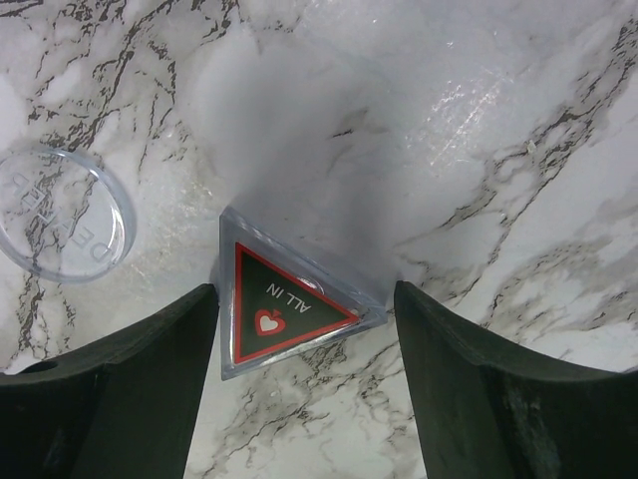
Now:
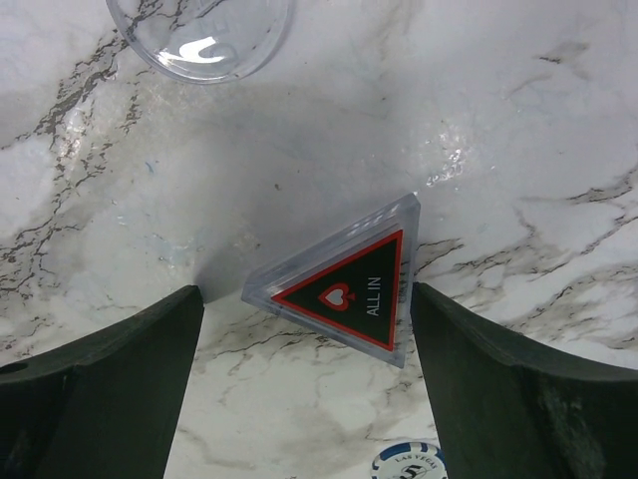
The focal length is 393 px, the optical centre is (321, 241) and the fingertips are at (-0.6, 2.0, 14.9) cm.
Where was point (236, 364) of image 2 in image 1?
[248, 458]
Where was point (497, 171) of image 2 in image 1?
[360, 235]
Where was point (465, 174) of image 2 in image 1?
[333, 248]
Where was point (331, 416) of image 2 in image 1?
[353, 475]
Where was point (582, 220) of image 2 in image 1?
[468, 236]
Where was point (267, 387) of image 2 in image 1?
[284, 468]
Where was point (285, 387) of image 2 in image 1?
[298, 463]
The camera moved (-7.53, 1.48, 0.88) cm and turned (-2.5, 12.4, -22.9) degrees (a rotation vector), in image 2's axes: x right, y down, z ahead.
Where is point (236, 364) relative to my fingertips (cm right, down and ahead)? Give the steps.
In image 1: (248, 458)
Lens distortion: small
Corrected for the turn = (248, 458) rotated by (2.5, -12.4, 22.9) degrees = (76, 389)
Parallax in x = 76 - 236 = -160 px
Pixels from centre = 76 - 321 = -245 px
Depth = (focal length * move right - pixels from centre * move ahead) / parallax = (393 * (-7.53) - (-245) * 0.88) / (-160) = (-2959.29 - (-215.6)) / (-160) = -2743.69 / (-160) = 17.1 cm
Right of the camera = (x - centre x) * depth / focal length = (236 - 321) * 17.1 / 393 = -3.7 cm
Down from the camera = (y - centre y) * depth / focal length = (364 - 241) * 17.1 / 393 = 5.4 cm
Offset = (right, down, depth) - fingertips = (-3.7, 5.4, 17.1) - (-0.6, 2.0, 14.9) = (-3.1, 3.4, 2.2) cm
Between the fingers? no
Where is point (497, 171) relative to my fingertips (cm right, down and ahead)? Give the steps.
In image 1: (360, 235)
Lens distortion: small
Corrected for the turn = (360, 235) rotated by (2.5, -12.4, 22.9) degrees = (280, 217)
Parallax in x = 280 - 497 = -217 px
Pixels from centre = 280 - 321 = -41 px
Depth = (focal length * move right - pixels from centre * move ahead) / parallax = (393 * (-7.53) - (-41) * 0.88) / (-217) = (-2959.29 - (-36.08)) / (-217) = -2923.21 / (-217) = 13.5 cm
Right of the camera = (x - centre x) * depth / focal length = (497 - 321) * 13.5 / 393 = 6.0 cm
Down from the camera = (y - centre y) * depth / focal length = (171 - 241) * 13.5 / 393 = -2.4 cm
Offset = (right, down, depth) - fingertips = (6.0, -2.4, 13.5) - (-0.6, 2.0, 14.9) = (6.6, -4.4, -1.4) cm
Between the fingers? no
